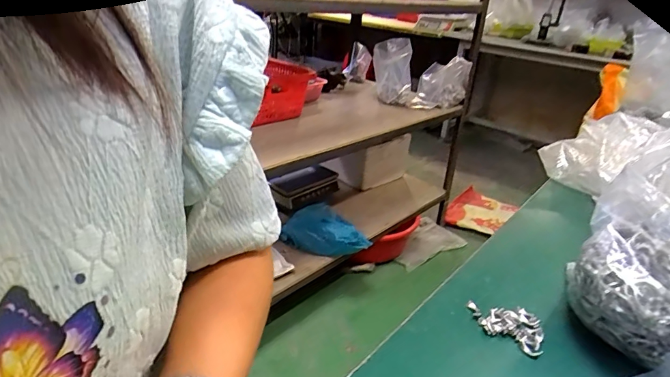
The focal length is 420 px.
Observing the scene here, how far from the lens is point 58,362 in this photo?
0.497ft

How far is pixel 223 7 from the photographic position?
25.0cm

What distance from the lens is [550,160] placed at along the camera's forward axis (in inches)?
27.73

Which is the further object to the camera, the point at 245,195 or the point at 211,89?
the point at 245,195

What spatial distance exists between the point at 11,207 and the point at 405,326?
1.012 feet

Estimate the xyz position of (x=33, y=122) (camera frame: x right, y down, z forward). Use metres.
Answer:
(-0.114, -0.025, 0.159)

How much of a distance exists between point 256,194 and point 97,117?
16.5 centimetres

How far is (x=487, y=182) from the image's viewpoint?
7.703 ft

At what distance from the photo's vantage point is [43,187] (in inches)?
6.10

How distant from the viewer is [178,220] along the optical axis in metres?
0.234

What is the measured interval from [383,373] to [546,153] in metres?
0.532

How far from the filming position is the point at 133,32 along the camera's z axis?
0.188m

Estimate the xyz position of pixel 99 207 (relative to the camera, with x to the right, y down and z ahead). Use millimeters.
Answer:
(-93, 8, 166)

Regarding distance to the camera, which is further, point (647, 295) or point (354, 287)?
point (354, 287)

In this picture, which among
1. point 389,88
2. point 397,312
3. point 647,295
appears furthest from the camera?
point 389,88

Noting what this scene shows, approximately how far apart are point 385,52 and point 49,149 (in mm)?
1608

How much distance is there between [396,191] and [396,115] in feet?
1.090

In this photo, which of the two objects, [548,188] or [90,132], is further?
[548,188]

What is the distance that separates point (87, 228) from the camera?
0.529 feet

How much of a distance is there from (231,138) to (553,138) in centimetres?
267.1

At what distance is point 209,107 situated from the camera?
0.790ft

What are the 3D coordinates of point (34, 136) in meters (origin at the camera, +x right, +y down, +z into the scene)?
(-0.113, -0.019, 0.158)

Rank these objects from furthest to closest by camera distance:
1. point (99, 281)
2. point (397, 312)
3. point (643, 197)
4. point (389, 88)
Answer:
point (389, 88) > point (397, 312) > point (643, 197) > point (99, 281)
